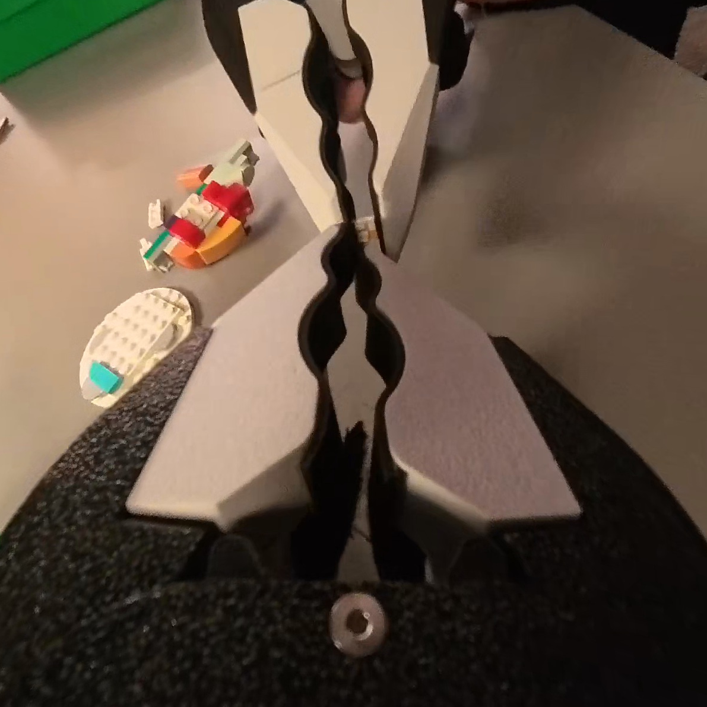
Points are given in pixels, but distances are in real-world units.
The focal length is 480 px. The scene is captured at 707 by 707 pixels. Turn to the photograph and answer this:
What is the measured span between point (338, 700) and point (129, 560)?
30 mm

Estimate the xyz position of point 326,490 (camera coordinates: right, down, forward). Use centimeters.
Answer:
(-0.9, 4.4, 16.8)

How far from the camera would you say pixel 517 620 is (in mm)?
54

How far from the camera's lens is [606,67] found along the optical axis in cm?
20.7

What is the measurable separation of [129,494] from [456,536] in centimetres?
4.6

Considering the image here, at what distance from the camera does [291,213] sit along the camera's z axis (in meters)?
0.240

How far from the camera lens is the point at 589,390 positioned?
0.151 metres

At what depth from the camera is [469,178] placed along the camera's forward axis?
0.207m

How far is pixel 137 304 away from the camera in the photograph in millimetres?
242

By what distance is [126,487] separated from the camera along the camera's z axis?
0.070 metres

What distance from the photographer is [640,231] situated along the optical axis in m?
0.167

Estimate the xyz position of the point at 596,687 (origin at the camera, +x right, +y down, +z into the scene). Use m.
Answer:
(0.023, 0.031, 0.050)

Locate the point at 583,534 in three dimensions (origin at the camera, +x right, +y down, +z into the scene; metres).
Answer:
(0.030, 0.023, 0.066)

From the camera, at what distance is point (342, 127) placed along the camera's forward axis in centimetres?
26.2
